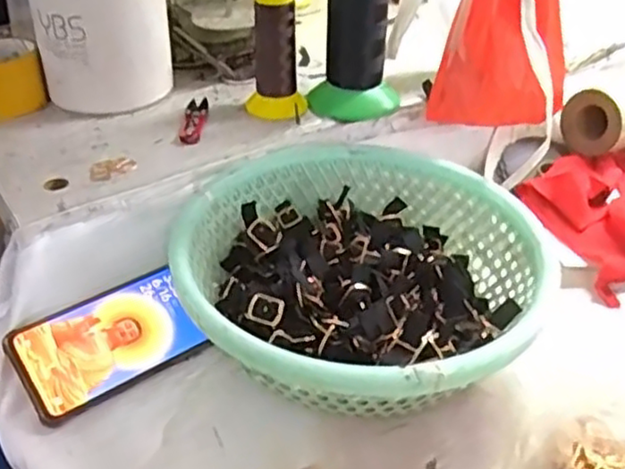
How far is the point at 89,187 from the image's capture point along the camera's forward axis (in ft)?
1.862

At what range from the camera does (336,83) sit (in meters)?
0.688

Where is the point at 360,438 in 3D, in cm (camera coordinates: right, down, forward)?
(3.2, 13.7, 46.9)

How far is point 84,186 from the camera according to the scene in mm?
568

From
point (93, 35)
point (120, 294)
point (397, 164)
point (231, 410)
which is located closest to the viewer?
point (231, 410)

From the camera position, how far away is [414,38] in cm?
70.4

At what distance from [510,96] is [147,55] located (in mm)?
391

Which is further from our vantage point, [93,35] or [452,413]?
[93,35]

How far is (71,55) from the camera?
28.72 inches

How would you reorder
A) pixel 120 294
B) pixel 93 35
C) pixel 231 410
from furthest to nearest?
1. pixel 93 35
2. pixel 120 294
3. pixel 231 410

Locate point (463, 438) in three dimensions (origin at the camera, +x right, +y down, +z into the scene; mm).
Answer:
(102, 137, 473)

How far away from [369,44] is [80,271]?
0.333m

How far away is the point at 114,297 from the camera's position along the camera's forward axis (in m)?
0.542

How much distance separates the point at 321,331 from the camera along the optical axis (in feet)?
1.511

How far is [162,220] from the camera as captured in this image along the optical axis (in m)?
0.569

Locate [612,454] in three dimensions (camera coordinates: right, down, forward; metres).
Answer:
(0.186, 0.136, 0.440)

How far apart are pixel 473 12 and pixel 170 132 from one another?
29.4 cm

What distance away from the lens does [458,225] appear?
1.948 ft

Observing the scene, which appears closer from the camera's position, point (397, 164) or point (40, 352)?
point (40, 352)

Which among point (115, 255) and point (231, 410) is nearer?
point (231, 410)

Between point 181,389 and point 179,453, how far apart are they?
6.4 cm

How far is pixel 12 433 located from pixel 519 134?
1.827ft

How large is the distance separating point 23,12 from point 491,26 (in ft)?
2.112
